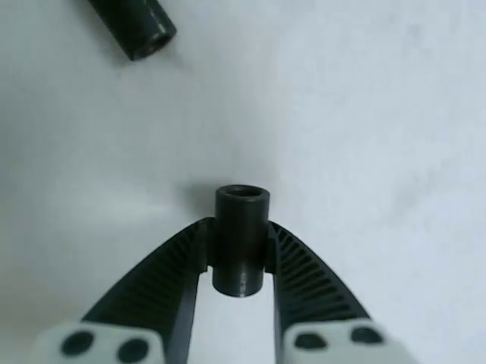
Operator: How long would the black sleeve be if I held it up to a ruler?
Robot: 4.1 cm
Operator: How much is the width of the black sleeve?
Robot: 2.2 cm
